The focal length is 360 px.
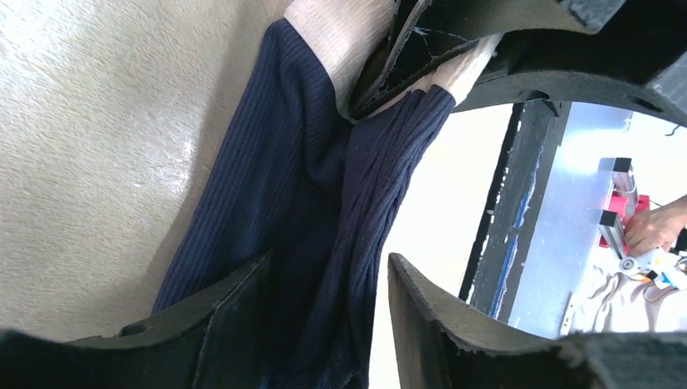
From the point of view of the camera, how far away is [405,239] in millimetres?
228

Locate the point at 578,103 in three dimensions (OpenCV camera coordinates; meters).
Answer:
(0.295, -0.114, 0.444)

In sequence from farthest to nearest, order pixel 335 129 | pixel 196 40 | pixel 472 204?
pixel 472 204
pixel 335 129
pixel 196 40

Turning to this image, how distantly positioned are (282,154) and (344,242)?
48 millimetres

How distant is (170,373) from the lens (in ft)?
0.188

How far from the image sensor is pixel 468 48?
3.78 inches

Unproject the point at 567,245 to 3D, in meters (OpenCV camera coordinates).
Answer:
(0.334, 0.075, 0.528)

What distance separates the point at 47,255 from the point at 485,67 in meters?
0.133

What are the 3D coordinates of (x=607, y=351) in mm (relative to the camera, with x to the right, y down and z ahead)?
(24, 14, 32)

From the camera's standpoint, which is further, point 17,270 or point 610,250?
point 610,250

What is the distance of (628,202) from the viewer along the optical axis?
0.794 metres

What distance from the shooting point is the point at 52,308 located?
0.335 ft

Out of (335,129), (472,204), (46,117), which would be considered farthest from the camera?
(472,204)

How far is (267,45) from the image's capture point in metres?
0.132

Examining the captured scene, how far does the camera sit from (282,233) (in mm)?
147

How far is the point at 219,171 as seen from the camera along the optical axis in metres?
0.126

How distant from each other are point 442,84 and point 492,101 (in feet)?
0.085

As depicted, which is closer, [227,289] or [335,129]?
[227,289]

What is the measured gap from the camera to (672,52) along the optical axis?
0.061 meters

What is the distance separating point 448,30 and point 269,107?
6.8cm

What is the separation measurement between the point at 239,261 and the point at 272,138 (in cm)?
4.8

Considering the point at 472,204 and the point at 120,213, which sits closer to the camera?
the point at 120,213

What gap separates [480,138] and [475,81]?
0.189 meters
